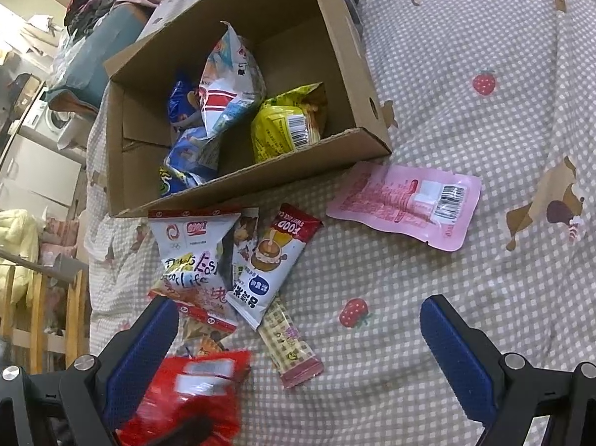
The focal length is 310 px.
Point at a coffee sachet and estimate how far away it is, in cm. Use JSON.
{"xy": [272, 270], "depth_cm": 23.2}
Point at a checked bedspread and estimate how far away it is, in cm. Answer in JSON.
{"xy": [534, 58], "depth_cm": 17.5}
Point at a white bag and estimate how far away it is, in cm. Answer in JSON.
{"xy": [193, 250], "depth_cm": 25.9}
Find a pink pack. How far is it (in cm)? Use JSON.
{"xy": [405, 203], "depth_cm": 20.5}
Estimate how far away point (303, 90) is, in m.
0.24
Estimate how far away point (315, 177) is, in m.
0.26
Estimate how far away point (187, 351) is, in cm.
26.7
